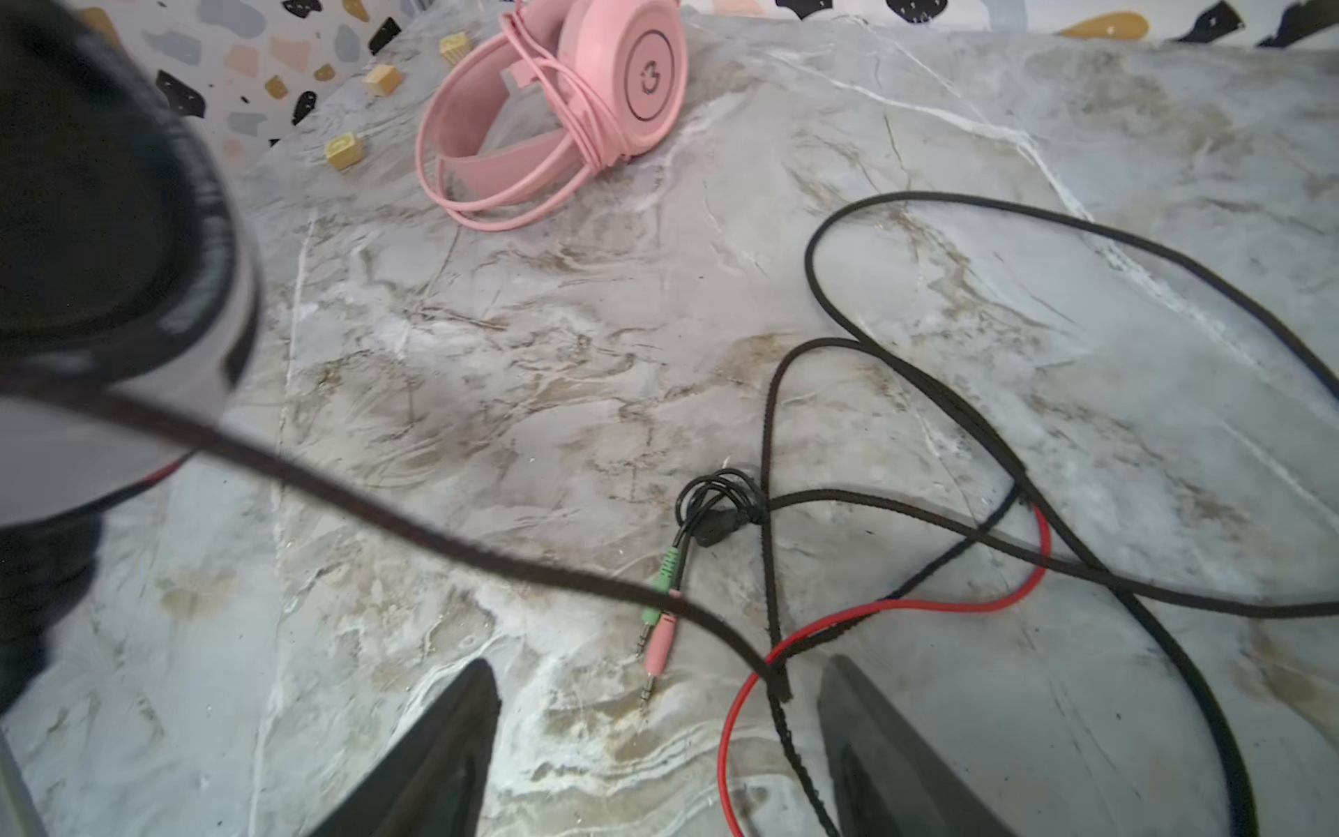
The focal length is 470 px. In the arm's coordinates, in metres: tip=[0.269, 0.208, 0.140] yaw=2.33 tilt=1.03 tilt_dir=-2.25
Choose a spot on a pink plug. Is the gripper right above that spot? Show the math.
Pink plug: pixel (657, 652)
Where the gripper would land: (719, 701)
Offset right in the picture ~ -0.025 m
Offset up in the picture ~ 0.018 m
Picture right, in the arm's axes = (cos(yaw), sin(yaw)) = (cos(2.33), sin(2.33)) = (-0.688, 0.725)
Picture up, in the arm's axes = (-sin(yaw), cos(yaw)) = (-0.725, -0.688)
Move = offset right * picture right + offset up * picture up = -0.025 * (-0.688, 0.725) + 0.018 * (-0.725, -0.688) = (0.004, -0.031) m
New position = tip + move = (0.269, 0.208) + (0.004, -0.031) = (0.273, 0.177) m
Distance to move = sqrt(0.004**2 + (-0.031)**2) = 0.031 m
Lined up (within 0.02 m)? 0.031 >= 0.02, so no
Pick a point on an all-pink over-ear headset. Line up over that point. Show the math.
All-pink over-ear headset: pixel (602, 54)
Where the gripper would land: (719, 701)
Offset right in the picture ~ -0.039 m
Offset up in the picture ~ 0.339 m
Picture right, in the arm's axes = (cos(yaw), sin(yaw)) = (cos(2.33), sin(2.33)) = (-0.688, 0.725)
Picture up, in the arm's axes = (-sin(yaw), cos(yaw)) = (-0.725, -0.688)
Move = offset right * picture right + offset up * picture up = -0.039 * (-0.688, 0.725) + 0.339 * (-0.725, -0.688) = (-0.219, -0.262) m
New position = tip + move = (0.269, 0.208) + (-0.219, -0.262) = (0.050, -0.054) m
Distance to move = sqrt((-0.219)**2 + (-0.262)**2) = 0.341 m
Lined up before moving (within 0.02 m)? 0.341 >= 0.02, so no
